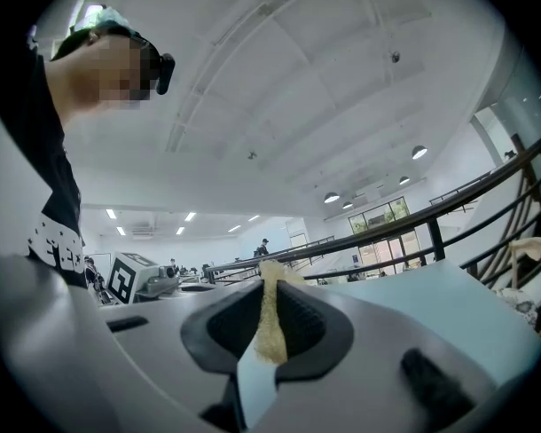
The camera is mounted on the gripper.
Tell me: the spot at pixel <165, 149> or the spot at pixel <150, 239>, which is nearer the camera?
the spot at pixel <165, 149>
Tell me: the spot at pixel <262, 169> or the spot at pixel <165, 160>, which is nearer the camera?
the spot at pixel <165, 160>
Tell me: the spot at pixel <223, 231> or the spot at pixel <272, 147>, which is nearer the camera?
the spot at pixel <272, 147>
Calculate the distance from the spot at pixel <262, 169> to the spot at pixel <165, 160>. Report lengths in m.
roughly 2.86 m
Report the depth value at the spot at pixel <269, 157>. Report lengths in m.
roughly 3.79 m
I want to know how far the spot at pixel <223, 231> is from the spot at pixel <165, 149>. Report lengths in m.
roughly 4.44 m
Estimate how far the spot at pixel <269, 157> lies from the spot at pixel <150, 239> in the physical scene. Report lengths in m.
roughly 6.17 m
